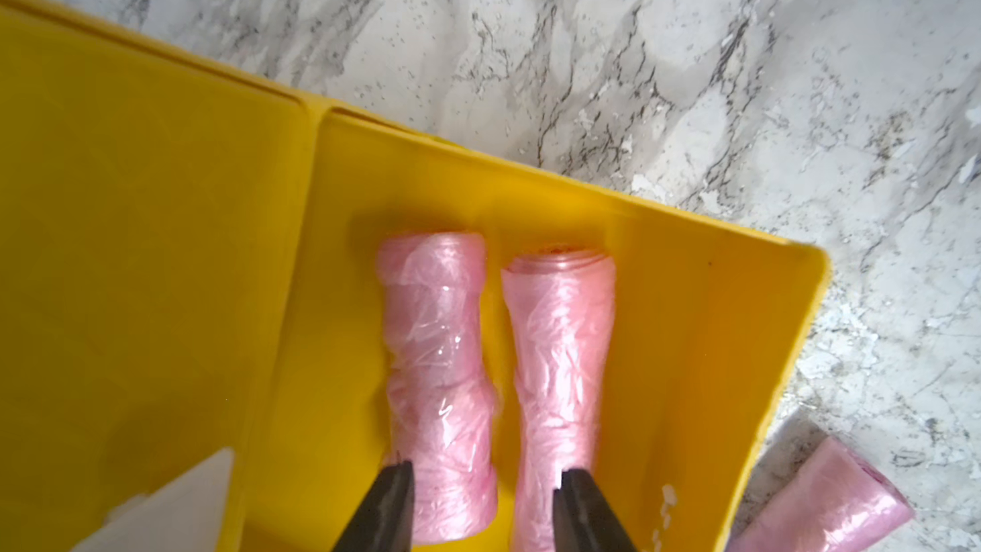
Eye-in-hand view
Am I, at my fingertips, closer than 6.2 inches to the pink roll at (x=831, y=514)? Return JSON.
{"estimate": false}
